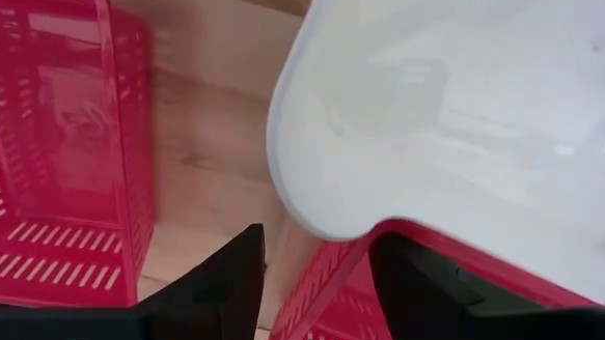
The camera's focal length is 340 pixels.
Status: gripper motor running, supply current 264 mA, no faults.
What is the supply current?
The supply current is 264 mA.

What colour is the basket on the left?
The basket on the left is a pinkish red.

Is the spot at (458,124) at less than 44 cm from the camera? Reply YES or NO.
YES

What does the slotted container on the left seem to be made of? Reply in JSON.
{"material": "plastic"}

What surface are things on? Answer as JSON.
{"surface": "light brown, wood-like surface"}

